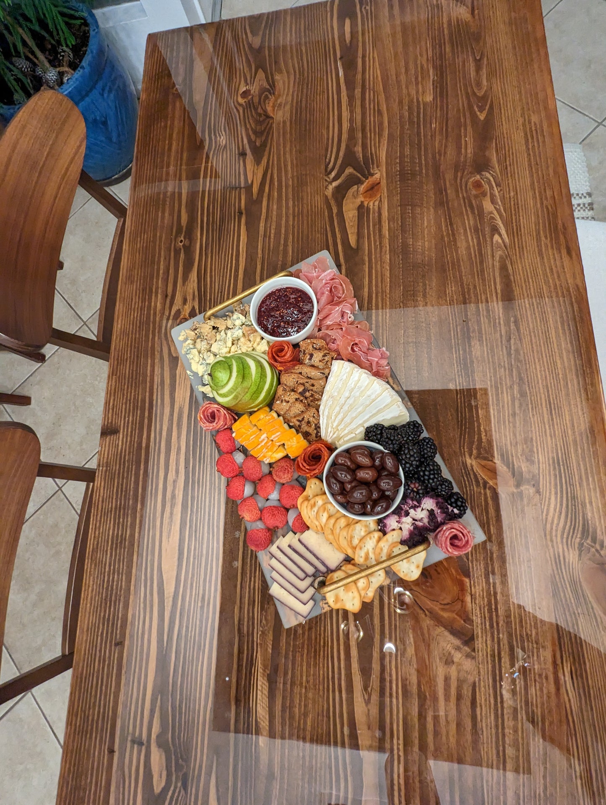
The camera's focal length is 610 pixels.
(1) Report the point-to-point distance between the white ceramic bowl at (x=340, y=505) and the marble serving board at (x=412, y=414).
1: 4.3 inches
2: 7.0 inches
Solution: 2
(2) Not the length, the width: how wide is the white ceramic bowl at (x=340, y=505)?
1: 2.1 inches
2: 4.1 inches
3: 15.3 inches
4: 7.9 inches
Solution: 2
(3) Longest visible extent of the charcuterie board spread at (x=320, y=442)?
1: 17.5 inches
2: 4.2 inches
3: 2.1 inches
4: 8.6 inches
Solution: 1
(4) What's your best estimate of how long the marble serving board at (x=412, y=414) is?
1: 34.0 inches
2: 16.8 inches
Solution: 2
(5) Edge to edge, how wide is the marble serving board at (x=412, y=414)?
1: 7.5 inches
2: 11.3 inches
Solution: 2
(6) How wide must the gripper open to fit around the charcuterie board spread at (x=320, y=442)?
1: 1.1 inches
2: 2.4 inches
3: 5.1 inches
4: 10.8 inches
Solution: 4
